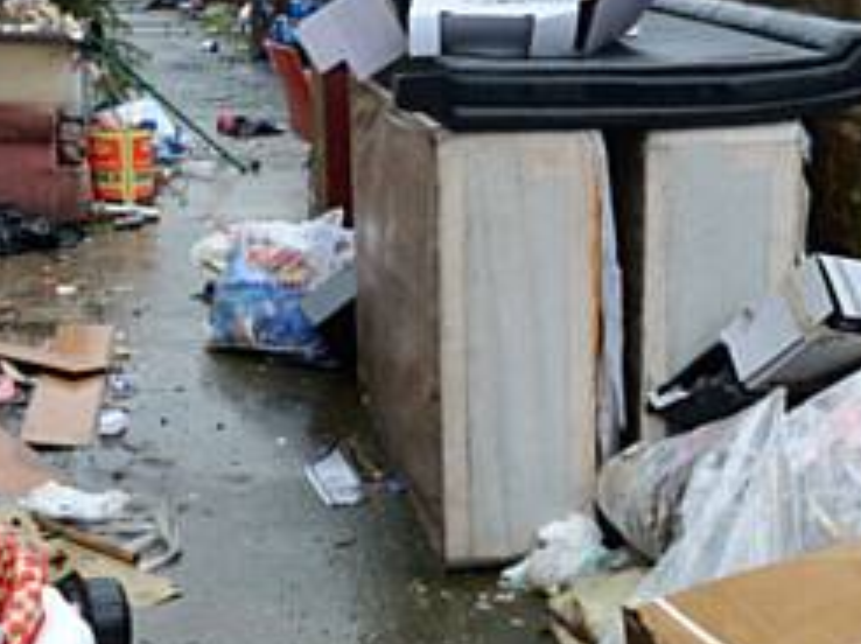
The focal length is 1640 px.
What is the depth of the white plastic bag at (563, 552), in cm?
425.0
